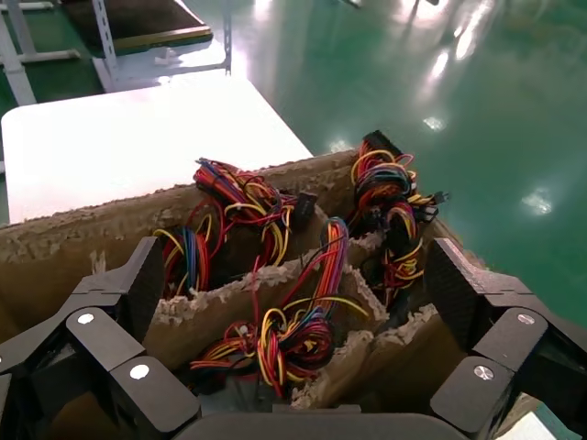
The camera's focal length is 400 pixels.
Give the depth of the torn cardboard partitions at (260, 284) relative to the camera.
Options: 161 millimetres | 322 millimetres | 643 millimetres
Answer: 322 millimetres
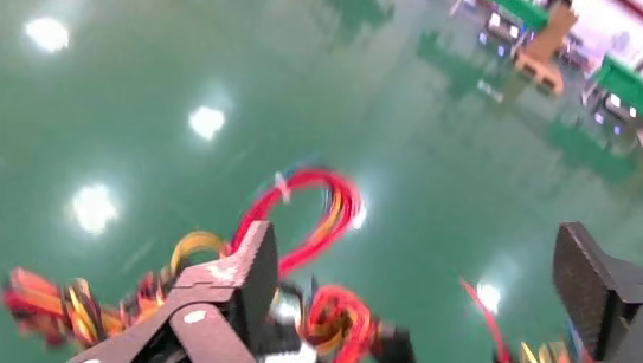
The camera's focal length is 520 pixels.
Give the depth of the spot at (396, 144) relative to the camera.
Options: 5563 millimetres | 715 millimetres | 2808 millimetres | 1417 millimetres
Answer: 2808 millimetres
